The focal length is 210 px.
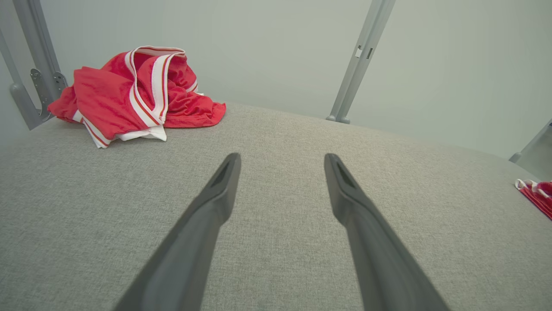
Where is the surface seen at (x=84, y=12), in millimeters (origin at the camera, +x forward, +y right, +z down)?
(555, -545, -384)

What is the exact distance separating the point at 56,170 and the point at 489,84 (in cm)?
118.4

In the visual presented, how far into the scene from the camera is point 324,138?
37.5 centimetres

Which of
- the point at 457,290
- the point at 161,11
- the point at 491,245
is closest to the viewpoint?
the point at 457,290

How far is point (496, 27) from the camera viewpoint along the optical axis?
633 mm

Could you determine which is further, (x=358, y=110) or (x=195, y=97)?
(x=358, y=110)

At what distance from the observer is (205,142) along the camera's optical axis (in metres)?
0.30

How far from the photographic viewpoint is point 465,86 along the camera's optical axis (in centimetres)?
74.1

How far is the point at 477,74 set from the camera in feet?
2.35

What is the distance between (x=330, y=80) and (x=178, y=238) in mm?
728

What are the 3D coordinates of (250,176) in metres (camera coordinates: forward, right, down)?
(0.261, -0.032, 0.035)

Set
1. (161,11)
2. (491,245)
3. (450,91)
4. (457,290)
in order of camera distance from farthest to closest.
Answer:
1. (450,91)
2. (161,11)
3. (491,245)
4. (457,290)

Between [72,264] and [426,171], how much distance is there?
0.47 metres

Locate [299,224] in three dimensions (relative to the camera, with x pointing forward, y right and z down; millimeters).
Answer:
(222, 25, 81)

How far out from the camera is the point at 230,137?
31.9cm

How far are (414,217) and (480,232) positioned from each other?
0.10 meters

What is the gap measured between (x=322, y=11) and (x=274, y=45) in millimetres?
165

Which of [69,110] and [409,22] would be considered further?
[409,22]

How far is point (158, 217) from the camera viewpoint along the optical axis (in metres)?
0.20

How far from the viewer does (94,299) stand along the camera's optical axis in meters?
0.14

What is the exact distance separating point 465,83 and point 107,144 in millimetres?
1043

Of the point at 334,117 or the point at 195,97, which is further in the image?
the point at 334,117

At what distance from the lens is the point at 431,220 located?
0.26m
